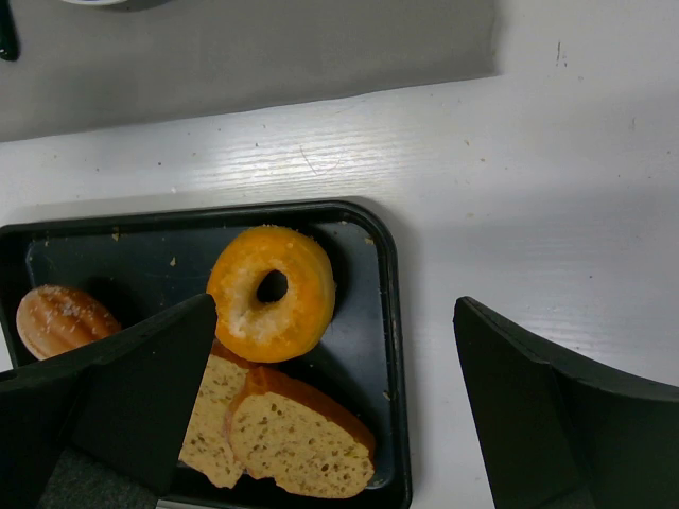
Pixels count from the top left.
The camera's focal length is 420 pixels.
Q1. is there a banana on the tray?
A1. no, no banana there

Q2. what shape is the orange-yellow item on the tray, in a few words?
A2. ring with a center hole

Q3. What's the depth of the spot at pixel (x=58, y=318) in this frame (mm)? Tell me briefly.
A3. That's 301 millimeters.

Q4. Please report the distance between the lens and the black tray at pixel (x=390, y=349). [mm] Tell me briefly.
A4. Somewhere near 272 millimeters.

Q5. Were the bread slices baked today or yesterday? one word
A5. Unknown

